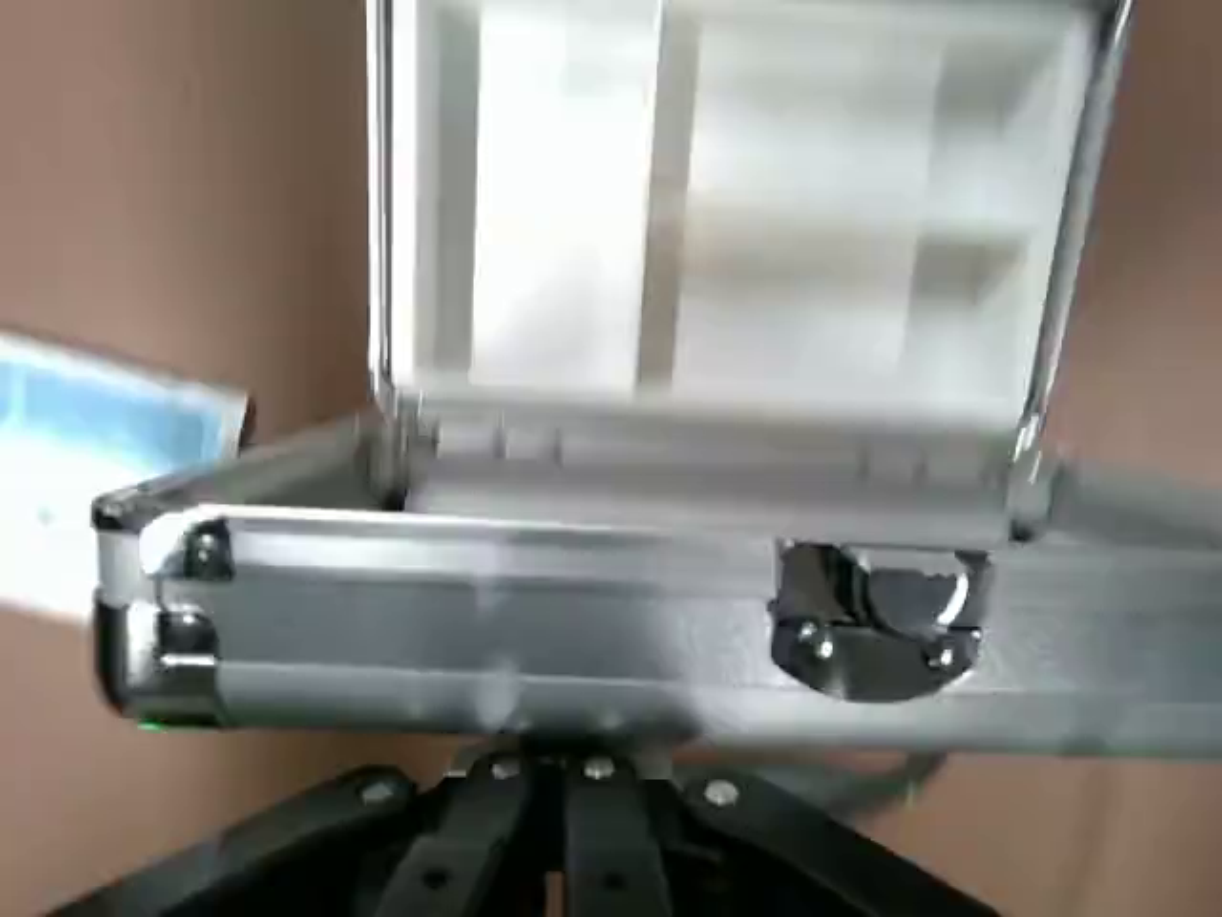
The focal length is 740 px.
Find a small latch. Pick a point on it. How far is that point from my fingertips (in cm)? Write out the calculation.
Where the fingertips would meet: at (574, 709), depth ≈ 15.6 cm
Small latch: at (875, 625), depth ≈ 10.1 cm
Forward = object depth - fingertip depth = 10.1 - 15.6 = -5.5 cm
Right of the fingertips ≈ 4.4 cm
Down from the fingertips ≈ -2.9 cm
Total distance = sqrt(forward^2 + right^2 + down^2) = sqrt((-5.5)^2 + 4.4^2 + (-2.9)^2) = 7.6 cm
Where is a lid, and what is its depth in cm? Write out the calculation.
Location: (732, 211)
Opposite edges: (375, 216), (1060, 216)
Size in the image = 1060 - 375 = 685 px
Actual size ≈ 24.0 cm
Distance from the camera = focal length * actual size / size in the image = 740 * 24.0 / 685 = 25.9 cm
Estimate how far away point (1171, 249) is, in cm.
37.7
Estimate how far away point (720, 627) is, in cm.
10.3
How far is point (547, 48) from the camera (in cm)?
25.5
